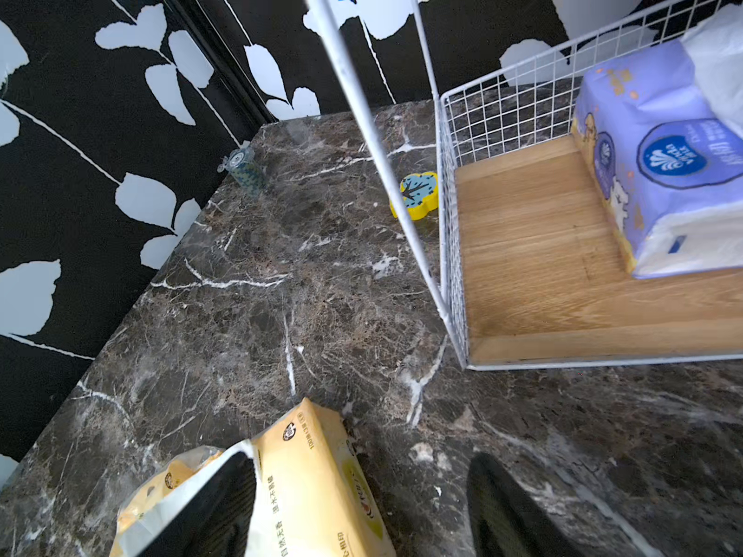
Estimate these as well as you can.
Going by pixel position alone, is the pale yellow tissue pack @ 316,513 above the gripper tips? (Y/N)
N

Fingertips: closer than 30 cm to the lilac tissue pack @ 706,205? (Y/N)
Y

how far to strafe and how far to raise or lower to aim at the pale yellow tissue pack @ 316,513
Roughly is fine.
left: 2 cm, then down: 9 cm

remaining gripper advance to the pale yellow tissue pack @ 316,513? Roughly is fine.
4 cm

